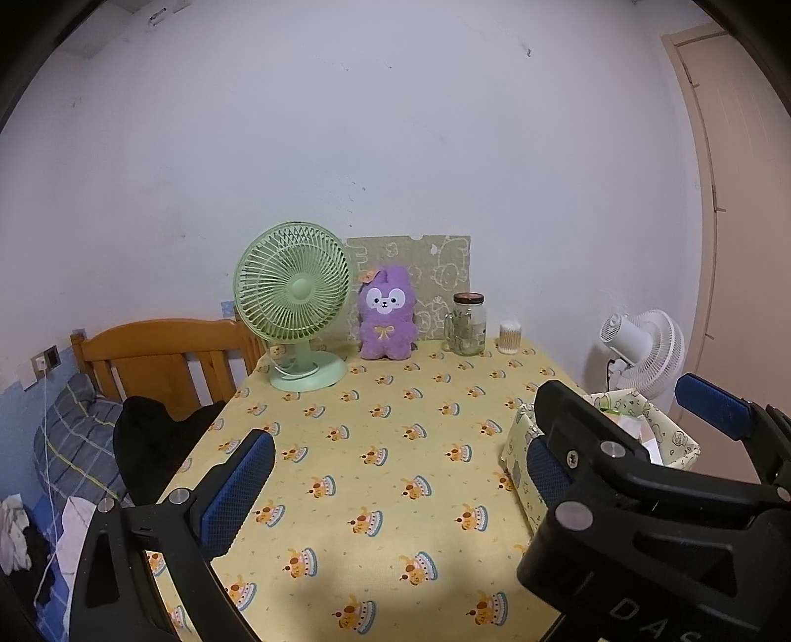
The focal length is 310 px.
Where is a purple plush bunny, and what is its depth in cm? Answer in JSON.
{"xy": [387, 319], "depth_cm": 70.3}
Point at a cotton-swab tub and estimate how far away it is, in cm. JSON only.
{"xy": [510, 336], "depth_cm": 71.7}
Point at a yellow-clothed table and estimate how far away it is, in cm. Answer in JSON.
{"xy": [395, 444], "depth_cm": 43.7}
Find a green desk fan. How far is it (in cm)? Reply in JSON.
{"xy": [294, 301], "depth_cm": 48.9}
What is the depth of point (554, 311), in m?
0.836
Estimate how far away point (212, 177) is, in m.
0.631
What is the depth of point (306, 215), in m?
0.703
